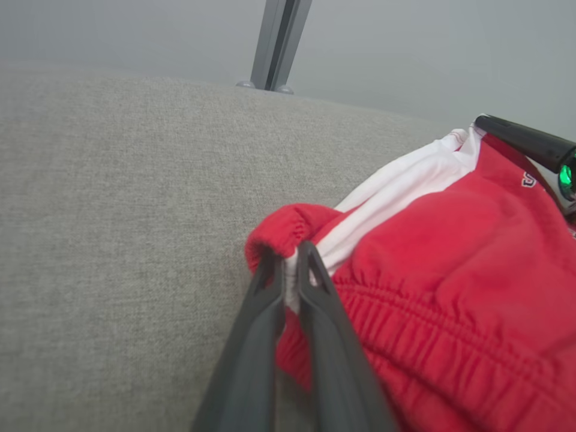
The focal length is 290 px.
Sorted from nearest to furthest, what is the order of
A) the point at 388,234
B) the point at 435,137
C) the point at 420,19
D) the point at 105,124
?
the point at 388,234
the point at 105,124
the point at 435,137
the point at 420,19

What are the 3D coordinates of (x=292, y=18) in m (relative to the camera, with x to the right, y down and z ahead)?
(0.008, -0.320, 0.486)

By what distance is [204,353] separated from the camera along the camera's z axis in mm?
100

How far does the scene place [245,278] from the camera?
124 mm

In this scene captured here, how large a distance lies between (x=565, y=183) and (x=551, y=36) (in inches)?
24.12

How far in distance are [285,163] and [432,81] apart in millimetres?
583

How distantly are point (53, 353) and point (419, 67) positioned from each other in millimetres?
691

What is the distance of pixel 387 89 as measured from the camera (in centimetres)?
61.6

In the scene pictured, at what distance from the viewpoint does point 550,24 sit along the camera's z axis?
0.56 meters

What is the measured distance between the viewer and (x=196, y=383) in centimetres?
9.4

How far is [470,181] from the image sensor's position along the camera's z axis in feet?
0.72

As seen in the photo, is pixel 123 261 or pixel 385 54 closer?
pixel 123 261

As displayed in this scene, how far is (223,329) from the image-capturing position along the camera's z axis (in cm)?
10.7

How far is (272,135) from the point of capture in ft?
0.70

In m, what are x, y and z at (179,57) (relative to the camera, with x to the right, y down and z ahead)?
(-0.176, -0.257, 0.487)

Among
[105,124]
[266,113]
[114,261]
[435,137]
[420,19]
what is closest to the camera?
[114,261]

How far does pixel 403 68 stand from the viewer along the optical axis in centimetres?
58.6

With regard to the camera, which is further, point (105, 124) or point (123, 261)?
point (105, 124)

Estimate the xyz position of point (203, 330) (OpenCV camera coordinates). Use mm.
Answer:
(-30, 42, 105)

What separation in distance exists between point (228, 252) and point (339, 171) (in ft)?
0.34

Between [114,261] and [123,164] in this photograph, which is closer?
[114,261]

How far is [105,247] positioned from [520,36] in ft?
2.61

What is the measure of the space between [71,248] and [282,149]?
0.436 ft
